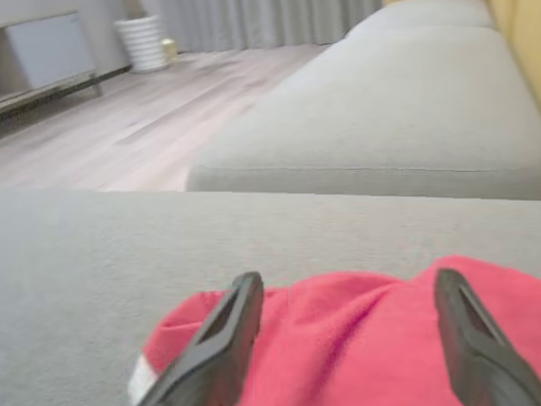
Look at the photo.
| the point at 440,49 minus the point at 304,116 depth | 30.4 centimetres. |
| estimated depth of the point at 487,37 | 117.9 centimetres. |
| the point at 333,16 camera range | 363.0 centimetres. |
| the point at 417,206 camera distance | 37.6 centimetres. |
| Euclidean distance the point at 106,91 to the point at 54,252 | 299.4 centimetres. |
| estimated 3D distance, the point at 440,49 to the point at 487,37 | 28.4 centimetres. |
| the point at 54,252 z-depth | 40.4 centimetres. |
